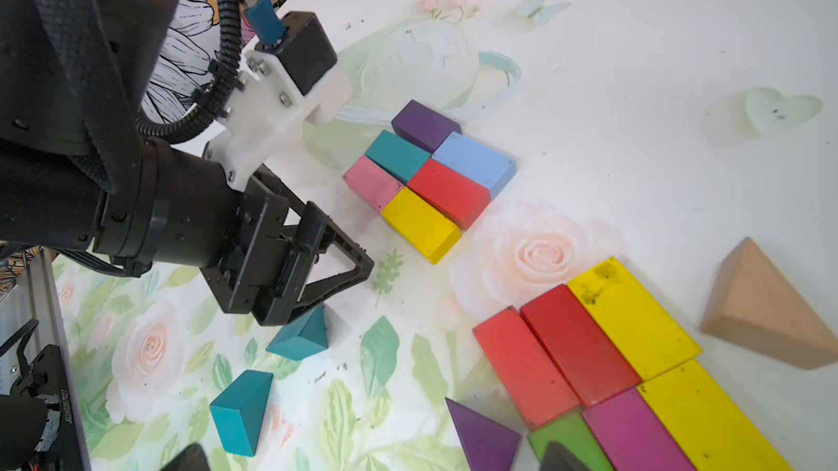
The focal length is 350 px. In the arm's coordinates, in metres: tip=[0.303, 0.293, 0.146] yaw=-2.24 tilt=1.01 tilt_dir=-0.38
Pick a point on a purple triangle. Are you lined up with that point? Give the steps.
Purple triangle: at (484, 445)
Going straight down, the gripper lands at: (468, 457)
Error right in the picture: about 0.015 m
Error up in the picture: about 0.005 m
Picture right, in the arm's axes = (cos(yaw), sin(yaw)) = (cos(-2.24), sin(-2.24)) = (-0.620, -0.784)
Picture up, in the arm's axes = (-sin(yaw), cos(yaw)) = (0.784, -0.620)
Move = error right * picture right + error up * picture up = 0.015 * (-0.620, -0.784) + 0.005 * (0.784, -0.620) = (-0.005, -0.015) m
New position = tip + move = (0.303, 0.293) + (-0.005, -0.015) = (0.298, 0.278) m
Length of the move = sqrt((-0.005)^2 + (-0.015)^2) = 0.016 m
Lined up (within 0.02 m)? 0.016 < 0.02, so yes
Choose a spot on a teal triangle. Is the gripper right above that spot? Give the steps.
Teal triangle: at (300, 335)
Going straight down, the gripper lands at: (468, 457)
Error right in the picture: about -0.105 m
Error up in the picture: about 0.072 m
Picture right, in the arm's axes = (cos(yaw), sin(yaw)) = (cos(-2.24), sin(-2.24)) = (-0.620, -0.784)
Picture up, in the arm's axes = (-sin(yaw), cos(yaw)) = (0.784, -0.620)
Move = error right * picture right + error up * picture up = -0.105 * (-0.620, -0.784) + 0.072 * (0.784, -0.620) = (0.122, 0.038) m
New position = tip + move = (0.303, 0.293) + (0.122, 0.038) = (0.425, 0.331) m
Length of the move = sqrt(0.122^2 + 0.038^2) = 0.128 m
Lined up (within 0.02 m)? 0.128 >= 0.02, so no
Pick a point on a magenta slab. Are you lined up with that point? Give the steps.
Magenta slab: at (654, 467)
Going straight down, the gripper lands at: (468, 457)
Error right in the picture: about 0.087 m
Error up in the picture: about -0.002 m
Picture right, in the arm's axes = (cos(yaw), sin(yaw)) = (cos(-2.24), sin(-2.24)) = (-0.620, -0.784)
Picture up, in the arm's axes = (-sin(yaw), cos(yaw)) = (0.784, -0.620)
Move = error right * picture right + error up * picture up = 0.087 * (-0.620, -0.784) + (-0.002) * (0.784, -0.620) = (-0.056, -0.067) m
New position = tip + move = (0.303, 0.293) + (-0.056, -0.067) = (0.247, 0.226) m
Length of the move = sqrt((-0.056)^2 + (-0.067)^2) = 0.087 m
Lined up (within 0.02 m)? 0.087 >= 0.02, so no
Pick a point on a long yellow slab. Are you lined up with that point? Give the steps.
Long yellow slab: at (725, 440)
Going straight down, the gripper lands at: (468, 457)
Error right in the picture: about 0.116 m
Error up in the picture: about 0.008 m
Picture right, in the arm's axes = (cos(yaw), sin(yaw)) = (cos(-2.24), sin(-2.24)) = (-0.620, -0.784)
Picture up, in the arm's axes = (-sin(yaw), cos(yaw)) = (0.784, -0.620)
Move = error right * picture right + error up * picture up = 0.116 * (-0.620, -0.784) + 0.008 * (0.784, -0.620) = (-0.066, -0.096) m
New position = tip + move = (0.303, 0.293) + (-0.066, -0.096) = (0.237, 0.197) m
Length of the move = sqrt((-0.066)^2 + (-0.096)^2) = 0.116 m
Lined up (within 0.02 m)? 0.116 >= 0.02, so no
